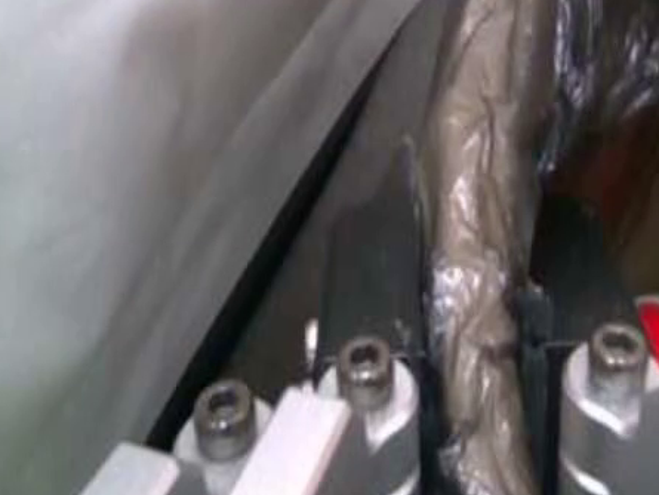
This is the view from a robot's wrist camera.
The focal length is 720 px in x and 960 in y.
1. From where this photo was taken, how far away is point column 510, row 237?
It's 0.11 m away.
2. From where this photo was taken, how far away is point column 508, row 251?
It's 0.11 m away.
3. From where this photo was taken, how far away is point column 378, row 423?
It's 0.09 m away.
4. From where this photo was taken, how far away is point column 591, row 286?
It's 0.11 m away.
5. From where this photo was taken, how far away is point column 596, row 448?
It's 0.09 m away.
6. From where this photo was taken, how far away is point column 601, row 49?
It's 0.13 m away.
